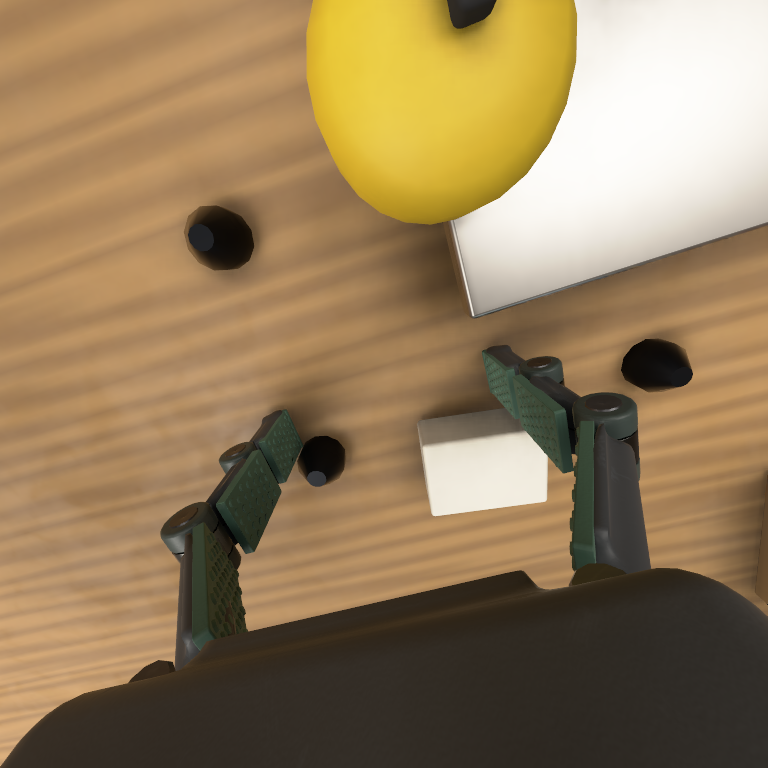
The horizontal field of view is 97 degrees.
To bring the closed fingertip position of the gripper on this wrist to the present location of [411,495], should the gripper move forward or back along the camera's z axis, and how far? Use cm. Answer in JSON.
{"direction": "forward", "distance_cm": 3.5}

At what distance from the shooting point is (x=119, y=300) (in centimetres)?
16.2

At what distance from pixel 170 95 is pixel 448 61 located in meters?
0.13

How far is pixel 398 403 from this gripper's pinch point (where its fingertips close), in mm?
14

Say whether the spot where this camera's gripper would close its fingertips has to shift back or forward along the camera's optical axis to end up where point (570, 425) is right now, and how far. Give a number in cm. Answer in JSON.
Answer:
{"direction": "back", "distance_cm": 5.8}

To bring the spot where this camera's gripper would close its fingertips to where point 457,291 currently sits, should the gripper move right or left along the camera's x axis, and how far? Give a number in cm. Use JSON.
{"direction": "right", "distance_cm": 3.3}

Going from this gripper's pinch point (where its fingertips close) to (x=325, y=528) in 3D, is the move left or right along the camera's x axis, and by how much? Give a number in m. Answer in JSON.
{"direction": "left", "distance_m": 0.039}

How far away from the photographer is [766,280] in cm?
16.0

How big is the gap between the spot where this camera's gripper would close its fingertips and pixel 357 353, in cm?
3.3

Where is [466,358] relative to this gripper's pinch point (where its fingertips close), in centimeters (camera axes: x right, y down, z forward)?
(4.0, -2.6, 0.4)

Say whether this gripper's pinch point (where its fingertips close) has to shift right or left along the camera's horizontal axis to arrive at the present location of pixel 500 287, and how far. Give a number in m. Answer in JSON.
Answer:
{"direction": "right", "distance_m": 0.040}

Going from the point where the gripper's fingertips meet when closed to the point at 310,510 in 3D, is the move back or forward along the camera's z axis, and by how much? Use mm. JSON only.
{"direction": "forward", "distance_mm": 39}

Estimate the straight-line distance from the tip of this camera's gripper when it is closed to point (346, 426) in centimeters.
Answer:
3.1

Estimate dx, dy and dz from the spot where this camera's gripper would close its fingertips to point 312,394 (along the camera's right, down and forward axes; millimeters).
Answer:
(-40, -8, 10)

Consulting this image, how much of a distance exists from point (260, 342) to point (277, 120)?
3.70 inches

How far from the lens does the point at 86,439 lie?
0.19 meters

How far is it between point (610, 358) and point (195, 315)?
0.21 meters

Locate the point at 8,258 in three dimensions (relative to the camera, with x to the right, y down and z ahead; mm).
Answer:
(-173, -58, 155)

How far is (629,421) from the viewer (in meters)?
0.09

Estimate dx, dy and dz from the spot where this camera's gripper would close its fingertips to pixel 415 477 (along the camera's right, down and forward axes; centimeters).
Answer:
(1.7, 4.2, 3.0)
